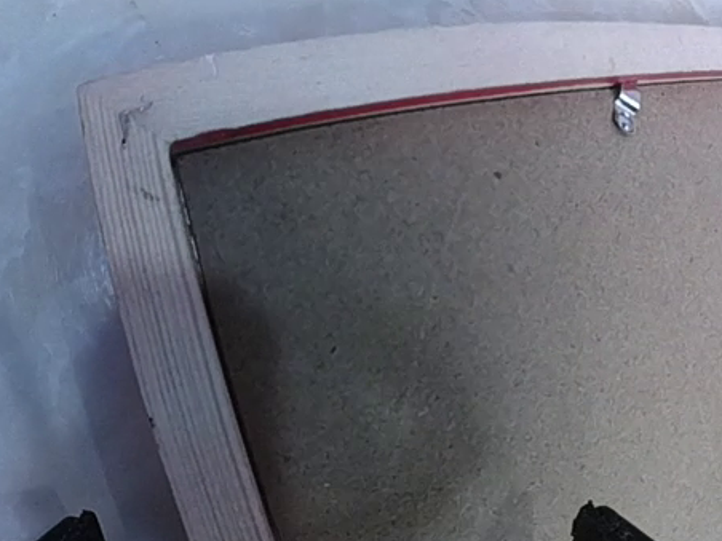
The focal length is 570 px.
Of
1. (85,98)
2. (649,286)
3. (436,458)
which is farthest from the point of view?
(649,286)

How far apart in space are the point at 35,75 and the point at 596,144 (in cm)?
13.6

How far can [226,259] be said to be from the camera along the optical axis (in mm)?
106

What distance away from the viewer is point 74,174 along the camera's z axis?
0.351ft

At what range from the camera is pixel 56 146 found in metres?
0.106

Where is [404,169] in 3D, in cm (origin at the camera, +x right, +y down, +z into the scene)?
(0.9, -2.1, 11.8)

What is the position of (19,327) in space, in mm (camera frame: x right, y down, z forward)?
(-70, 12, 101)

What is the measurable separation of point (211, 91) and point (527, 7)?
99 mm

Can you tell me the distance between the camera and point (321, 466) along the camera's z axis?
0.354ft

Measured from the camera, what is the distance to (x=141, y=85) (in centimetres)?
9.5

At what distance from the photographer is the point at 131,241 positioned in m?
0.091

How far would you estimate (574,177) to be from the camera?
5.18 inches

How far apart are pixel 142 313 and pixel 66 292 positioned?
0.028 metres

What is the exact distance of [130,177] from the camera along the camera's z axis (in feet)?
0.303

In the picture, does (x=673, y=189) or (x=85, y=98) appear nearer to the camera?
(x=85, y=98)

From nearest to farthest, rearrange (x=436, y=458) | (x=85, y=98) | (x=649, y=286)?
(x=85, y=98) → (x=436, y=458) → (x=649, y=286)

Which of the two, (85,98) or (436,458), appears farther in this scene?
(436,458)

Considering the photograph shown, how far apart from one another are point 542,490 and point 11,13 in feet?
0.551

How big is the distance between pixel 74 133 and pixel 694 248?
0.533 feet

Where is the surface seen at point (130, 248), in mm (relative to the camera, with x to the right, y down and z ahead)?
(-39, -4, 91)

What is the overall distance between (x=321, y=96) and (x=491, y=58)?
4.0 cm

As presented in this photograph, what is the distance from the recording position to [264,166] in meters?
0.109

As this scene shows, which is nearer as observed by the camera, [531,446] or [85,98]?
[85,98]
